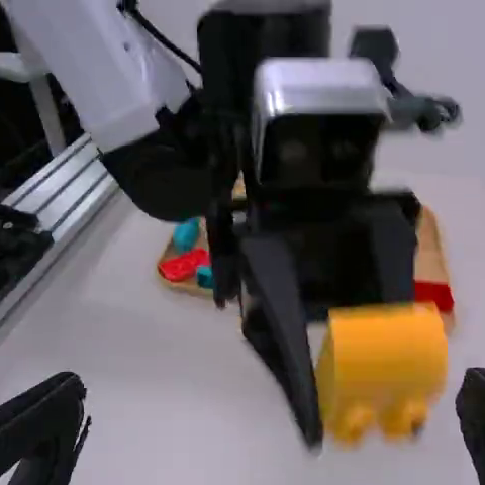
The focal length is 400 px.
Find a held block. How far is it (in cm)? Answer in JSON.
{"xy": [386, 365], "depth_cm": 10.6}
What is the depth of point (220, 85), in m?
0.219
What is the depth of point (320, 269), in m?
0.189
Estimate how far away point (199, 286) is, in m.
0.491
